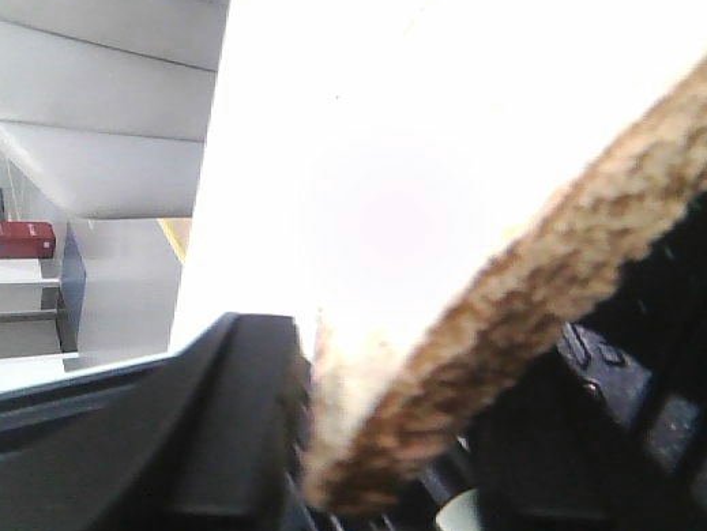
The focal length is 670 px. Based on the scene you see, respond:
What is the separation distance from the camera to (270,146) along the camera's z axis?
1.459 feet

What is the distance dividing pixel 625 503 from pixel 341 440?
3.8cm

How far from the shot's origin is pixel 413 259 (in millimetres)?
94

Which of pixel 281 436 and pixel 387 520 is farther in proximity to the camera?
pixel 387 520

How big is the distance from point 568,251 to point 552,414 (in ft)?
0.082

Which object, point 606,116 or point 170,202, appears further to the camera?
point 170,202

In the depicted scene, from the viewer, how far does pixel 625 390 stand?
15.2 centimetres

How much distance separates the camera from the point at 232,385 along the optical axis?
0.098 metres

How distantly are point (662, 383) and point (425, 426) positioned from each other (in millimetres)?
76

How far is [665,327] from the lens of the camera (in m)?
0.144

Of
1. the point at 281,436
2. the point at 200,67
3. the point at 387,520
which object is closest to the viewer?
the point at 281,436

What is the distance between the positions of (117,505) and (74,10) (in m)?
1.074

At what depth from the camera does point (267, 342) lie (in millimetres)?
108

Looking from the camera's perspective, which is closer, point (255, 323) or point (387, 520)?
point (255, 323)

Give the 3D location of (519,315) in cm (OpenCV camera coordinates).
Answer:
(2.0, 0.6, 8.2)

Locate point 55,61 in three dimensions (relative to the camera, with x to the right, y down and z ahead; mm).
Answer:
(-451, -309, 1019)

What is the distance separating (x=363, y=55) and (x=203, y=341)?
27.2 cm

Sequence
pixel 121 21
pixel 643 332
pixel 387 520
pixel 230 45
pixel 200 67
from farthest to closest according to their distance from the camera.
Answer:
1. pixel 200 67
2. pixel 121 21
3. pixel 230 45
4. pixel 387 520
5. pixel 643 332

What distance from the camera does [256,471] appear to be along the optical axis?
8.3 cm

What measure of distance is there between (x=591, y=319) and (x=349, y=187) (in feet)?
0.258

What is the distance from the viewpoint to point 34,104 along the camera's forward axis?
1024mm

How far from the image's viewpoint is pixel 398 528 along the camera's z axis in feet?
0.591

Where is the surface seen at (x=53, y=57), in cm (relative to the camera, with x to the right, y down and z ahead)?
(-45.2, -31.5, 101.7)
